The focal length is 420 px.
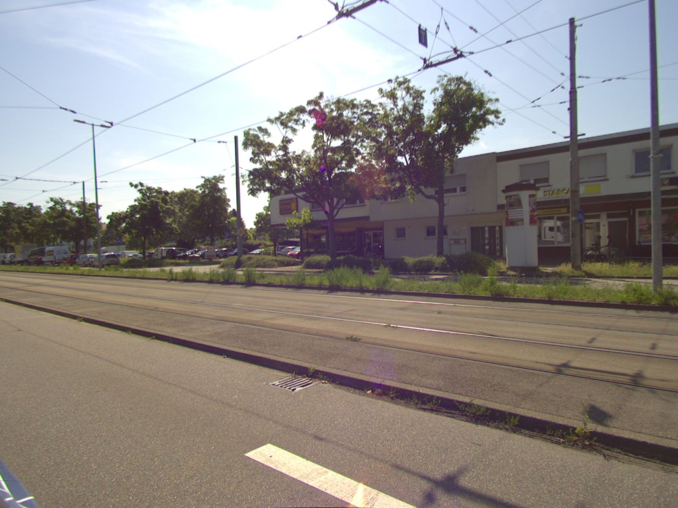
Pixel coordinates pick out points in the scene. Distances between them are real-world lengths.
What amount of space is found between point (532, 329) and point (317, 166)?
19.5 meters

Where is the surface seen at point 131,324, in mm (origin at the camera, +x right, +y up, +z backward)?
(-4339, -1449, -8733)

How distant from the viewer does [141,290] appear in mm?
16987

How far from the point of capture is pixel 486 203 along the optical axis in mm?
28017

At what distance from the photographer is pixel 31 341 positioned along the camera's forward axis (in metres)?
7.59

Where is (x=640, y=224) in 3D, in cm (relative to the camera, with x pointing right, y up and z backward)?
(1717, 165, -2466)

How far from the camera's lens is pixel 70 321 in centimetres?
1005

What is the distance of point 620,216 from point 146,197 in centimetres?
4458

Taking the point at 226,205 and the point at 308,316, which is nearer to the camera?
the point at 308,316

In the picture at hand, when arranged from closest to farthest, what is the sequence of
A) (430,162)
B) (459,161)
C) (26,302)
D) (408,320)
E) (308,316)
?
1. (408,320)
2. (308,316)
3. (26,302)
4. (430,162)
5. (459,161)

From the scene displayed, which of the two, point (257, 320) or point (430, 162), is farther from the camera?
point (430, 162)

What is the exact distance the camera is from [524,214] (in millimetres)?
20074

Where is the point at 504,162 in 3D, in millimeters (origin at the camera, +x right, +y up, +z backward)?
(10522, 5687, -27320)

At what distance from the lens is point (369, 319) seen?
8616 mm

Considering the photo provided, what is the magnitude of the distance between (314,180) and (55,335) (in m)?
23.0

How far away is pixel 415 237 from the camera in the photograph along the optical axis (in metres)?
33.7

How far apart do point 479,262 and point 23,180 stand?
949 inches

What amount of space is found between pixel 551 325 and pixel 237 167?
1197 inches

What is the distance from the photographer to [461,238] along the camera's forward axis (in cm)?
3122

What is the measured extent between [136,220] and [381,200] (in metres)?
31.1

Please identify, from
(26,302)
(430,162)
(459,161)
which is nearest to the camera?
(26,302)

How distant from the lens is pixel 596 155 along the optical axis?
2423cm
